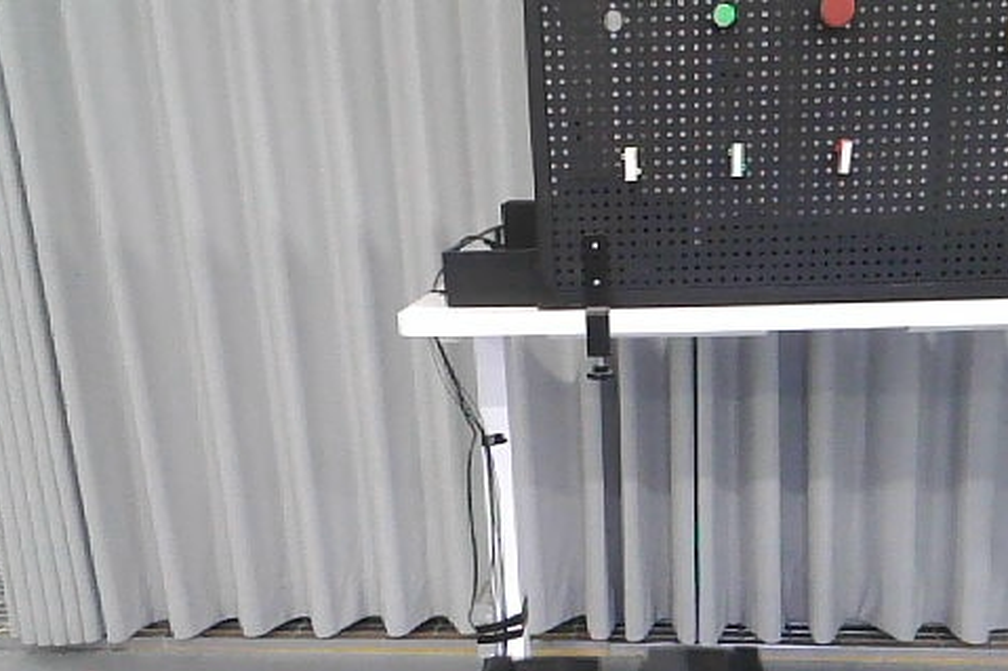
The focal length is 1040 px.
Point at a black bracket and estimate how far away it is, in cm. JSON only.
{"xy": [594, 247], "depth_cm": 127.7}
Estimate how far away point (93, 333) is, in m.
2.12
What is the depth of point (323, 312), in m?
2.09
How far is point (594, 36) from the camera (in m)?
1.21
